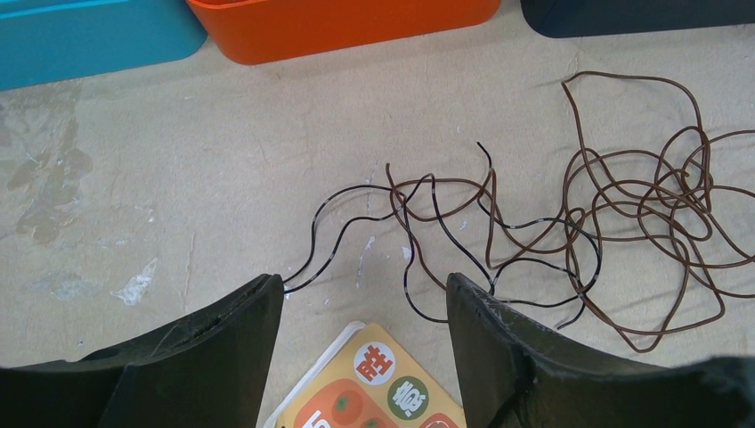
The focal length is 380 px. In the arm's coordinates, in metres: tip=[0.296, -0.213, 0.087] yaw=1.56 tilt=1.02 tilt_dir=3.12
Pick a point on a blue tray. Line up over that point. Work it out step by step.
Blue tray: at (69, 39)
Spot straight below the gripper: (367, 285)
Gap right in the picture ~ -0.159 m
Gap up in the picture ~ 0.128 m
Picture right, in the arm's axes = (cos(yaw), sin(yaw)) = (cos(1.56), sin(1.56)) = (0.011, 1.000)
Picture up, in the arm's axes = (-sin(yaw), cos(yaw)) = (-1.000, 0.011)
Move = gap right * picture right + gap up * picture up = -0.159 * (0.011, 1.000) + 0.128 * (-1.000, 0.011) = (-0.130, -0.158) m
New position = tip + move = (0.296, -0.213) + (-0.130, -0.158) = (0.166, -0.371) m
Length of the move = sqrt((-0.130)**2 + (-0.158)**2) = 0.205 m
Lined up before moving (within 0.02 m)? 0.205 >= 0.02, so no
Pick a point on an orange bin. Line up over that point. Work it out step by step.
Orange bin: at (263, 30)
Spot straight below the gripper: (367, 285)
Gap right in the picture ~ -0.057 m
Gap up in the picture ~ 0.135 m
Picture right, in the arm's axes = (cos(yaw), sin(yaw)) = (cos(1.56), sin(1.56)) = (0.011, 1.000)
Picture up, in the arm's axes = (-sin(yaw), cos(yaw)) = (-1.000, 0.011)
Move = gap right * picture right + gap up * picture up = -0.057 * (0.011, 1.000) + 0.135 * (-1.000, 0.011) = (-0.136, -0.056) m
New position = tip + move = (0.296, -0.213) + (-0.136, -0.056) = (0.160, -0.269) m
Length of the move = sqrt((-0.136)**2 + (-0.056)**2) = 0.147 m
Lined up before moving (within 0.02 m)? 0.147 >= 0.02, so no
